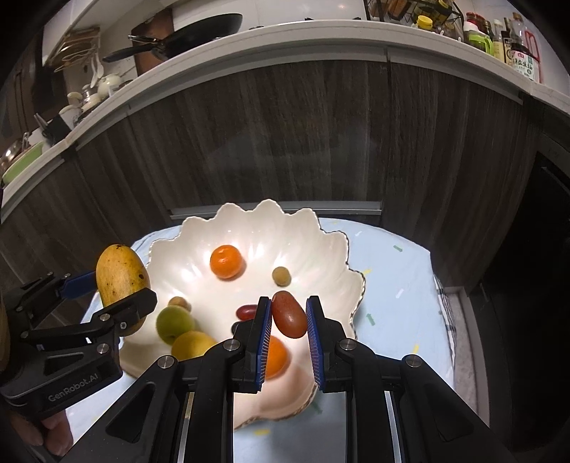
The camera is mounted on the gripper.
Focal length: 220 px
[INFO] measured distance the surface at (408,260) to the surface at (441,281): 20 inches
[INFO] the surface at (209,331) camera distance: 9 inches
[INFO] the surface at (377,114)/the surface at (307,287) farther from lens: the surface at (377,114)
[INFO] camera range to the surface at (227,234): 12 inches
